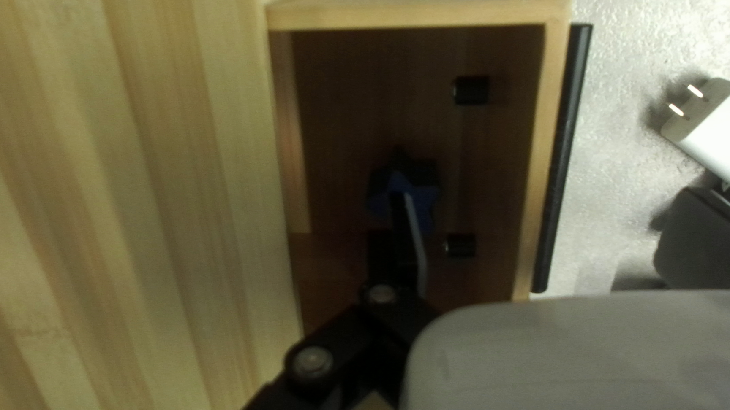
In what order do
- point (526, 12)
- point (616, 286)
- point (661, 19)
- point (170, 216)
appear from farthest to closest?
point (616, 286)
point (661, 19)
point (170, 216)
point (526, 12)

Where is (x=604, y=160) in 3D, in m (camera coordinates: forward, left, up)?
(0.285, -0.150, 0.028)

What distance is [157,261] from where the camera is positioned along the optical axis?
0.465 feet

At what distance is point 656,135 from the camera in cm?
27.5

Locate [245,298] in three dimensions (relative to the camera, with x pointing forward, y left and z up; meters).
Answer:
(0.146, 0.038, -0.030)

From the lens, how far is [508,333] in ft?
0.262

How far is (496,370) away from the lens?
74 millimetres

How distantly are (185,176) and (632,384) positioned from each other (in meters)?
0.114

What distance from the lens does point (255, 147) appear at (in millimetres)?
123

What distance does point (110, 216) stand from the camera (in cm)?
13.6

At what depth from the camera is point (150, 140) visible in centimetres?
12.4

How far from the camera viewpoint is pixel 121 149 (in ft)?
0.412

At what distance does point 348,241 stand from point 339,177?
0.041m

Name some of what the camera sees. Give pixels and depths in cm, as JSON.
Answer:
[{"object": "open drawer", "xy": [439, 12], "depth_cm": 11.0}]

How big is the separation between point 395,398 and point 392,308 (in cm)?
2.5

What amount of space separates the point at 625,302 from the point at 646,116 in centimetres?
23.2

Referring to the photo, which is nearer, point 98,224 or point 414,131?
point 98,224

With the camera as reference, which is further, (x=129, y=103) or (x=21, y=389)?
(x=21, y=389)
